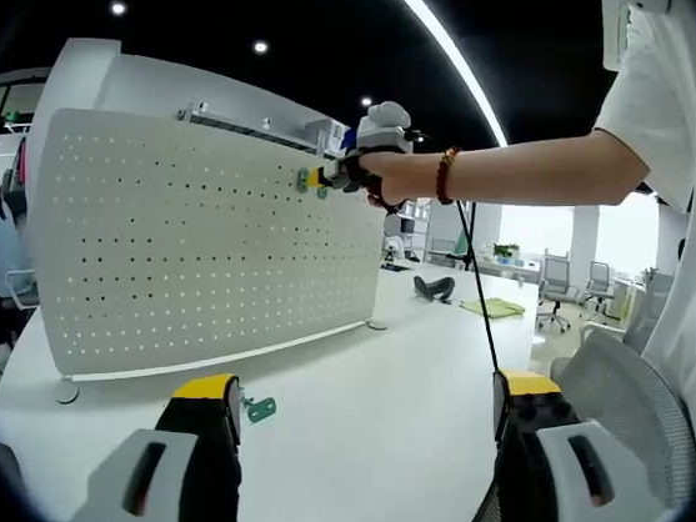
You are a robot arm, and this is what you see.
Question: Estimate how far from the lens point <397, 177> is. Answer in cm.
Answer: 30.1 cm

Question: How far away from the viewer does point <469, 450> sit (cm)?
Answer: 23.9 cm

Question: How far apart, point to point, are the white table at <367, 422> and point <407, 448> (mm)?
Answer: 68 mm

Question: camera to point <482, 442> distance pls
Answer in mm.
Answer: 248 mm

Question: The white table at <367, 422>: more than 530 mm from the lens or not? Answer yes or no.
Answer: no

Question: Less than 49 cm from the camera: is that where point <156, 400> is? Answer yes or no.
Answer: yes

